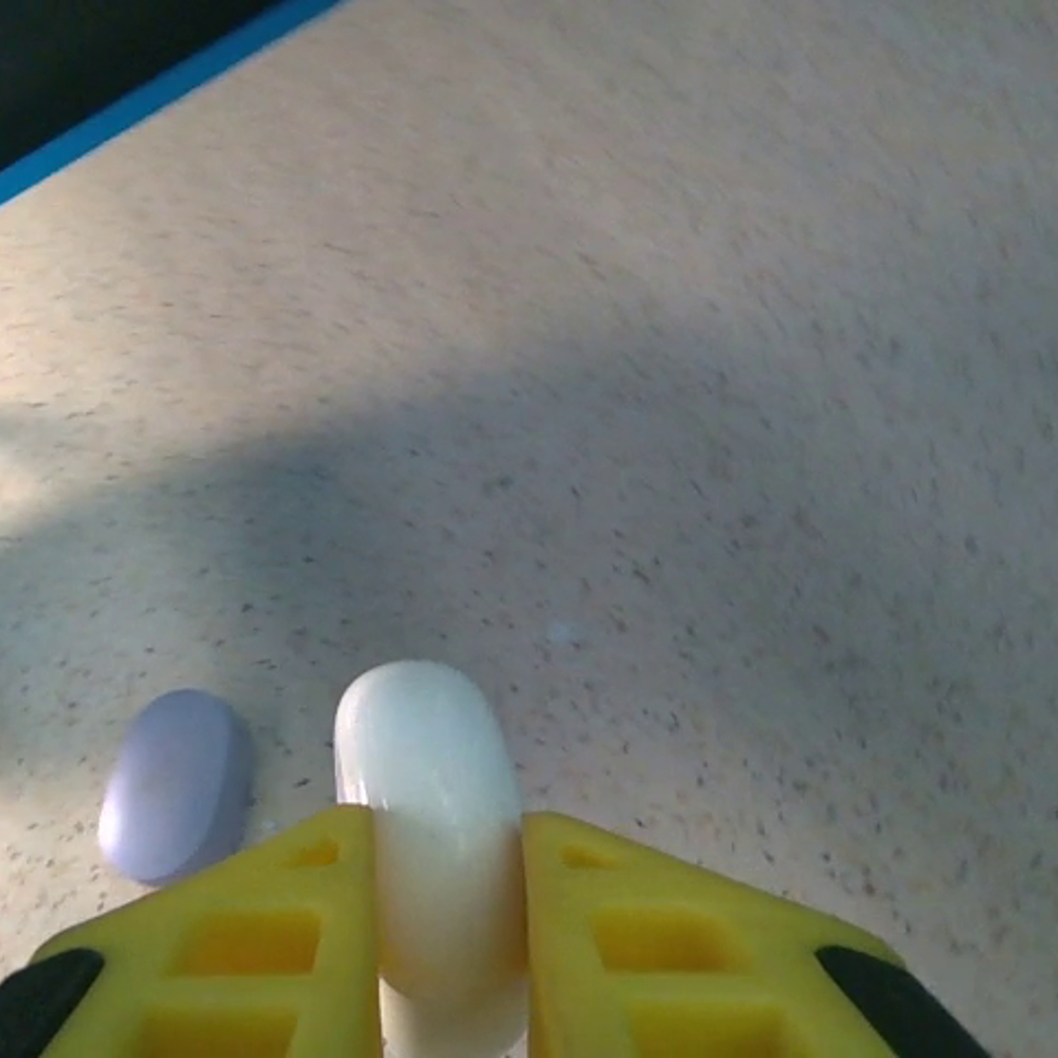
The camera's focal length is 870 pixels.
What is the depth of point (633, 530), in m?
0.289
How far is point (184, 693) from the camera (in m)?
0.277
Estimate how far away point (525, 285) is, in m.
0.364
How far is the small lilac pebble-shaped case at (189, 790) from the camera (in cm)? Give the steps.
Physical span ≈ 4.4 cm
Edges: (111, 776), (250, 801)
Span in pixels = √((250 − 111)² + (801 − 776)²) = 141 px
Distance = focal length × physical span / span in pixels = 870 × 4.4 / 141 = 27.1 cm
